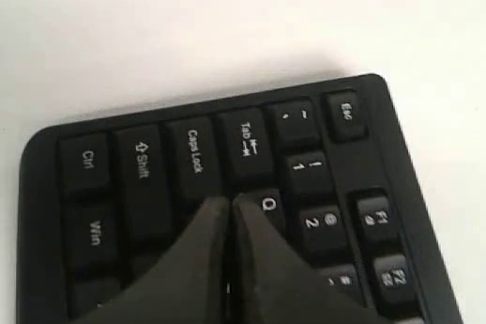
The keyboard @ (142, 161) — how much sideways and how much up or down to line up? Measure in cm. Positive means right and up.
(-3.1, +0.3)

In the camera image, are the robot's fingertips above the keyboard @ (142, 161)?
no

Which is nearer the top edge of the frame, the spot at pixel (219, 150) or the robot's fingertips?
the spot at pixel (219, 150)

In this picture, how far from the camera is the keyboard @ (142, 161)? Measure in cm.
16.6

